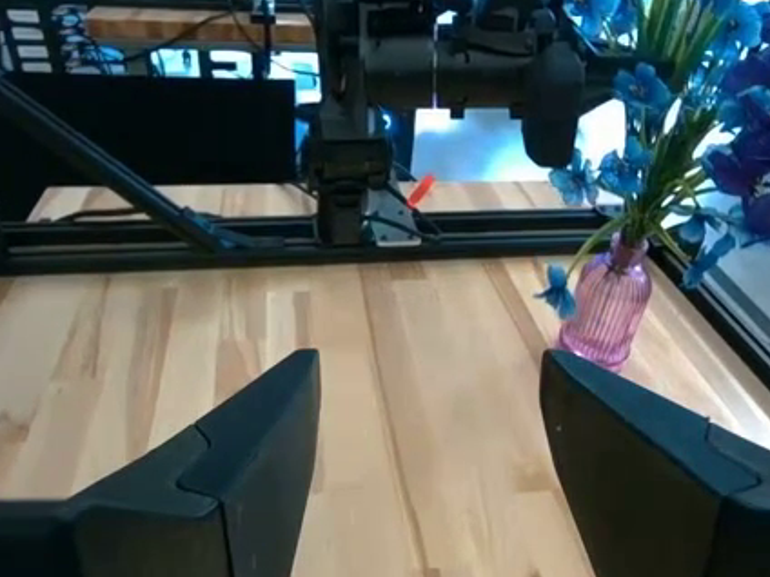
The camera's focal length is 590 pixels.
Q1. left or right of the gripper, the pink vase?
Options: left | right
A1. right

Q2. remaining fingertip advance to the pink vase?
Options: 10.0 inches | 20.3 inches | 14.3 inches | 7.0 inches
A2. 14.3 inches

